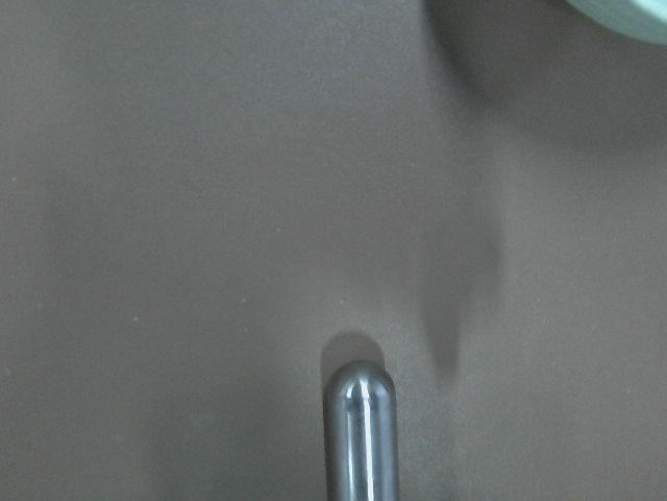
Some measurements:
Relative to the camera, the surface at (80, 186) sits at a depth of 16.8 cm.
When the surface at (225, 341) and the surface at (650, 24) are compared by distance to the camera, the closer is the surface at (650, 24).
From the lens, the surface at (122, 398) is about 18.2 cm away.
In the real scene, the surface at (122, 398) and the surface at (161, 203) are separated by 7.6 cm, point to point.
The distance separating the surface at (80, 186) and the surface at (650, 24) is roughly 18.0 cm.
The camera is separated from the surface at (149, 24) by 16.1 cm.
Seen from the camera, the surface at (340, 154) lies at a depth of 17.2 cm.
